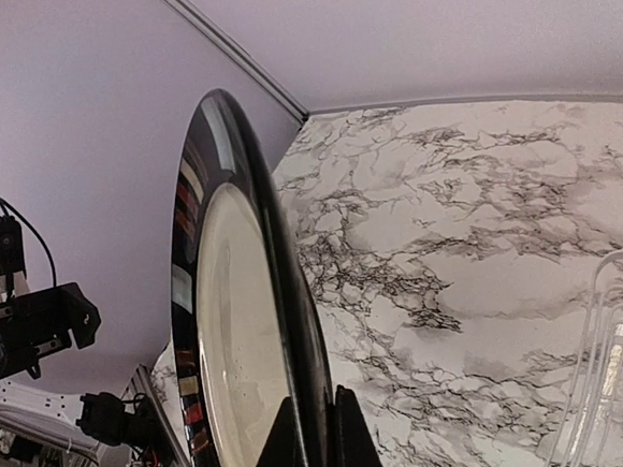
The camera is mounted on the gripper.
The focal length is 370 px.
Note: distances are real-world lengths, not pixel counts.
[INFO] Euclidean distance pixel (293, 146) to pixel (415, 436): 64.2 centimetres
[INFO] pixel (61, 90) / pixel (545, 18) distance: 82.2 centimetres
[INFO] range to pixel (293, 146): 80.6 centimetres
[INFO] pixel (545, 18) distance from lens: 31.8 centimetres
